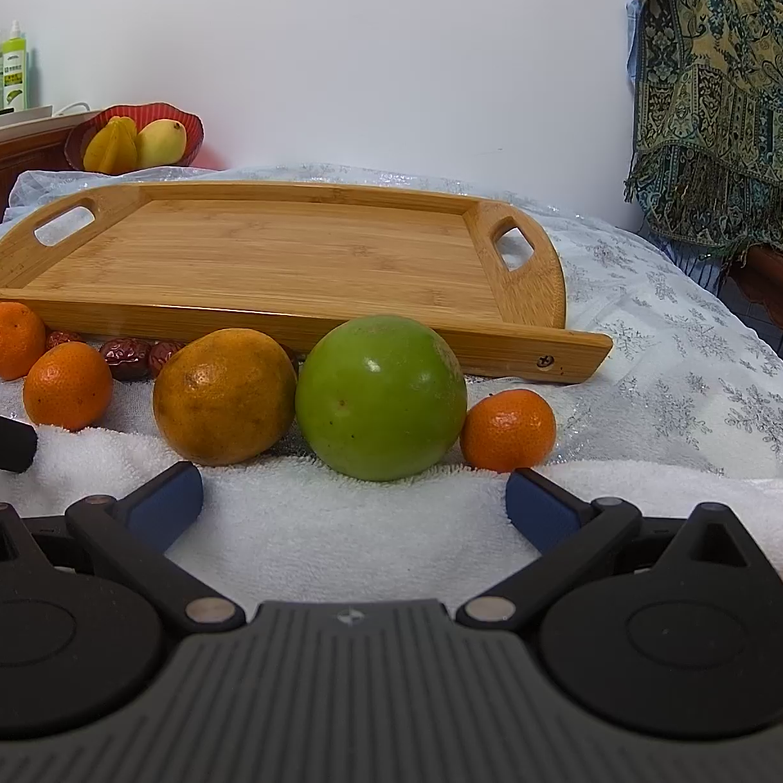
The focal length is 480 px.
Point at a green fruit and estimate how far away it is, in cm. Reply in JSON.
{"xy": [381, 386], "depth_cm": 13.8}
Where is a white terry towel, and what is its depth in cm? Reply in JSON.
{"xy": [285, 529], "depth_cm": 13.0}
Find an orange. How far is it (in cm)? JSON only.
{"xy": [510, 430], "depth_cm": 15.1}
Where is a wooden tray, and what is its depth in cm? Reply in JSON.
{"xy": [184, 261], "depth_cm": 28.5}
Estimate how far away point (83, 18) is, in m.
0.617
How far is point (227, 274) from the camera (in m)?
0.271
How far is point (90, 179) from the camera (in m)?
0.494
